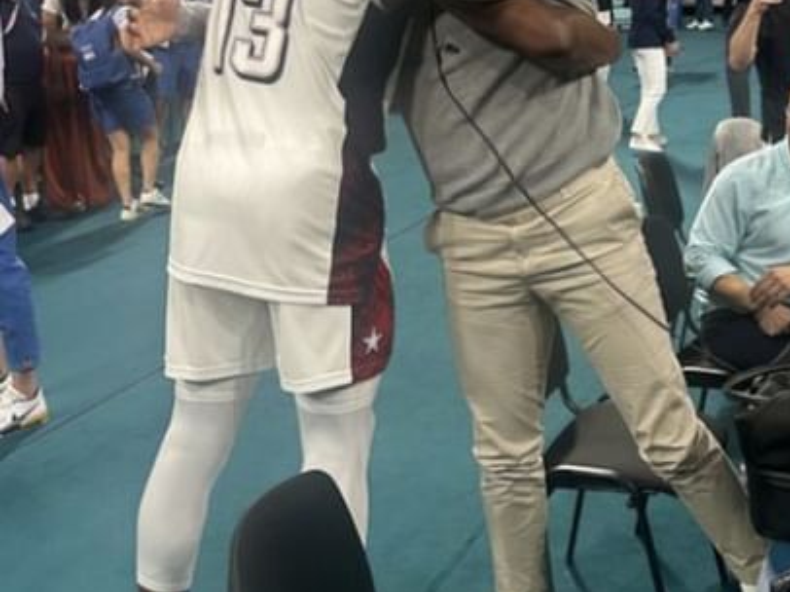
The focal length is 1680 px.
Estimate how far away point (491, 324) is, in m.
3.631
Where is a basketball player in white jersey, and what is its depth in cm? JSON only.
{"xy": [273, 261], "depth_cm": 339.0}
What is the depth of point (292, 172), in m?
3.319
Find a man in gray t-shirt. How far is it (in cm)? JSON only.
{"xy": [524, 185], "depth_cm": 350.3}
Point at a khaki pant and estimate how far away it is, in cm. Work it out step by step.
Position in the image: (611, 337)
Edge pixels: (526, 209), (736, 575)
Size in the image = √((736 − 526)² + (575 − 209)²) = 422 px
Real size ≈ 92.0 cm
Distance from the camera = focal length × real size ÷ size in the image = 1680 × 92.0 ÷ 422 = 366.3 cm
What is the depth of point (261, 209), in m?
3.345
